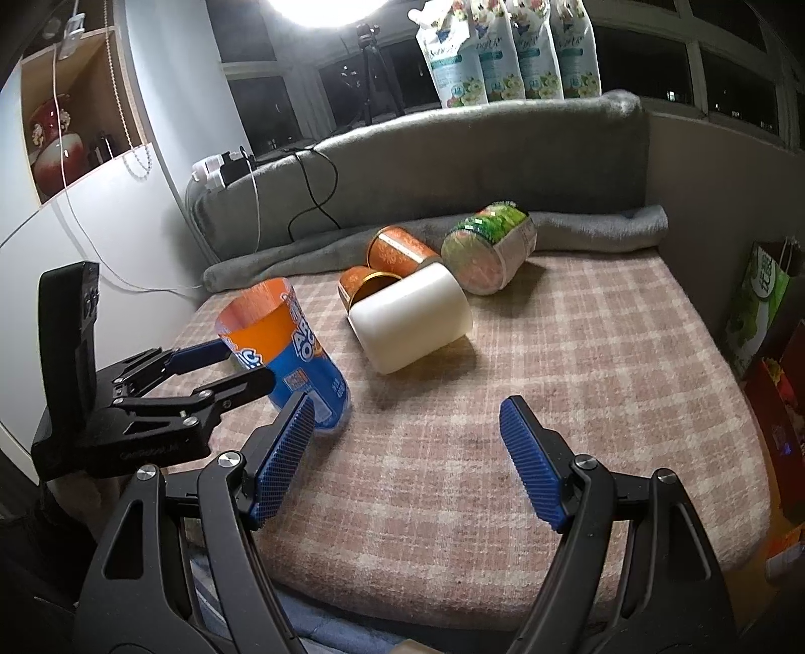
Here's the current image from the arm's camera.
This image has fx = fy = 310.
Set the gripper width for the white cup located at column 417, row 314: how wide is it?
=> about 68 millimetres
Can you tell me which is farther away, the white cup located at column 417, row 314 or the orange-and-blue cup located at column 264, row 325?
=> the white cup
